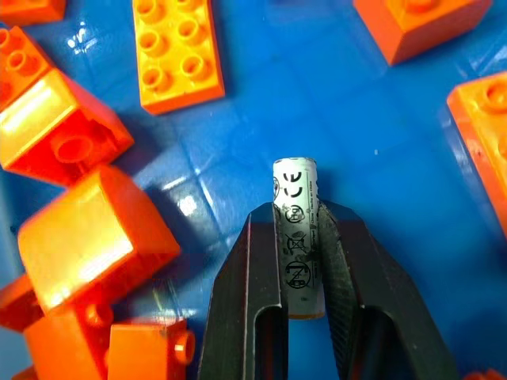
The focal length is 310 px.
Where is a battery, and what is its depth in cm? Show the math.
Pixel: (295, 174)
Edge pixels: (294, 157), (303, 318)
Apparent span = sqrt((303 - 294)^2 + (318 - 157)^2) = 161 px
Physical span ≈ 4.7 cm
Depth = focal length * physical span / apparent span = 310 * 4.7 / 161 = 9.0 cm
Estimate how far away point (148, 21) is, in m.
0.12
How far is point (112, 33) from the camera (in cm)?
14.0
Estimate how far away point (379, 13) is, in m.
0.11
